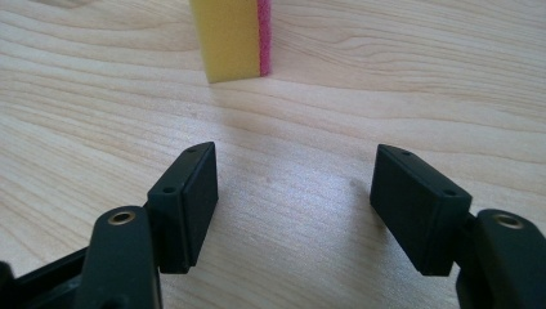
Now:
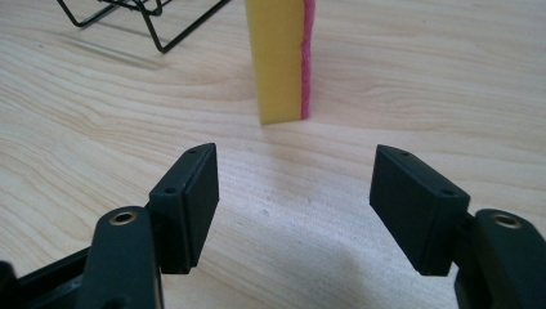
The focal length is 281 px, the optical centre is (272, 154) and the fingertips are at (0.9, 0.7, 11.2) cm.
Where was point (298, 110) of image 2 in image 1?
[256, 67]
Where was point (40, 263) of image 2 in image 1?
out of view
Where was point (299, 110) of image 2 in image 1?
[257, 68]
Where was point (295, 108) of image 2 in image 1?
[252, 66]
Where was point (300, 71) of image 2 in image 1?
[258, 21]
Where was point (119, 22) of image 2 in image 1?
out of view
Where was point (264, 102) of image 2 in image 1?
[213, 57]
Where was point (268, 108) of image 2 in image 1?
[218, 65]
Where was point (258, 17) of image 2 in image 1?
out of view
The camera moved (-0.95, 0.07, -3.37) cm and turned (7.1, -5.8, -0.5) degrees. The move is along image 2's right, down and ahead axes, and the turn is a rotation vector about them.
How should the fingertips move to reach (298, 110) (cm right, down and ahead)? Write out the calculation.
Same point in image 1: (256, 67)
Lens distortion: small
Without the rotation = (256, 67) rotated by (-7.1, 5.8, 0.5) degrees = (285, 104)
Disparity in x = 285 − 298 = -13 px
Pixels from centre = 285 − 272 = 13 px
Depth = (focal length × move right − pixels from centre × move ahead) / disparity = (281 × (-0.95) − 13 × (-3.37)) / (-13) = (-266.95 − (-43.81)) / (-13) = -223.14 / (-13) = 17.2 cm
Right of the camera = (x − centre x) × depth / focal length = (298 − 272) × 17.2 / 281 = 1.6 cm
Down from the camera = (y − centre y) × depth / focal length = (110 − 154) × 17.2 / 281 = -2.7 cm
From the fingertips = (right, down, depth) − fingertips = (1.6, -2.7, 17.2) − (0.9, 0.7, 11.2) = (0.7, -3.4, 6.0) cm
Between the fingers? no
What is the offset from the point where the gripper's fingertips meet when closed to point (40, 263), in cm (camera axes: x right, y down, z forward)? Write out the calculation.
Same point in image 1: out of view, so can't triangulate
Estimated depth ≈ 13.4 cm
Right of the camera ≈ -11.2 cm
Down from the camera ≈ 5.3 cm
From the fingertips = (right, down, depth) − fingertips = (-11.2, 5.3, 13.4) − (0.9, 0.7, 11.2) = (-12.1, 4.6, 2.2) cm
Between the fingers? no
